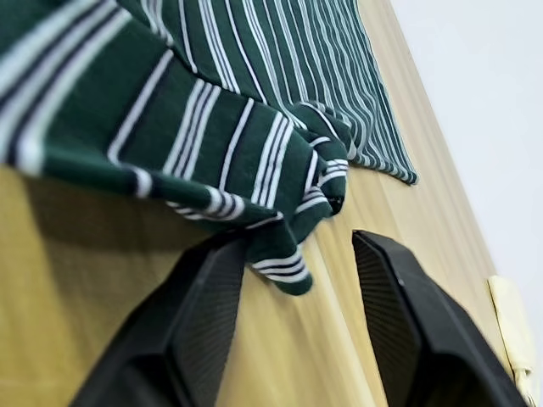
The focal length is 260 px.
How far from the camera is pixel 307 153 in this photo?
0.124 metres

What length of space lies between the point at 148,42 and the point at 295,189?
7.4cm

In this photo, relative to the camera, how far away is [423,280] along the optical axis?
0.214 feet

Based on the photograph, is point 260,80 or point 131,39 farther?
point 260,80

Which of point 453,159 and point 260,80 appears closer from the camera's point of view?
point 260,80

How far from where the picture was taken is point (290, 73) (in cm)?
17.9

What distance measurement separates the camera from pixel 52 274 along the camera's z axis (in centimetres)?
7.0

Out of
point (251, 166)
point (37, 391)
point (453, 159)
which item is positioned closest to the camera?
point (37, 391)

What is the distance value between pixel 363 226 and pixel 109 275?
0.170m

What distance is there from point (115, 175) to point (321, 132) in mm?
133

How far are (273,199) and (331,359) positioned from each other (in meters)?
0.090

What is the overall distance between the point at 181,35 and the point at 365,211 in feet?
0.555

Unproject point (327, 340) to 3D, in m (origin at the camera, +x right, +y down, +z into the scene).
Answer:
(0.028, 0.065, 0.136)

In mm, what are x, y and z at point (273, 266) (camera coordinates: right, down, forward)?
(-1, 20, 105)

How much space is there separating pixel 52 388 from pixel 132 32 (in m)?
0.103

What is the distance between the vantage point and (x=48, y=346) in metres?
0.066

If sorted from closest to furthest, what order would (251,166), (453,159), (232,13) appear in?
(251,166)
(232,13)
(453,159)

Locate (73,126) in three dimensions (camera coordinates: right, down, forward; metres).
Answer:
(-0.052, -0.023, 0.067)

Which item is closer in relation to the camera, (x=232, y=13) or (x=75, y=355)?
(x=75, y=355)

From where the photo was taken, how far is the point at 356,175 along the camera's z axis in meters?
0.220

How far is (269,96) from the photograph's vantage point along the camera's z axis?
151 millimetres

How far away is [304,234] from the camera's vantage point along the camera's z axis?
12.3cm

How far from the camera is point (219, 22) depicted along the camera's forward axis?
134 millimetres
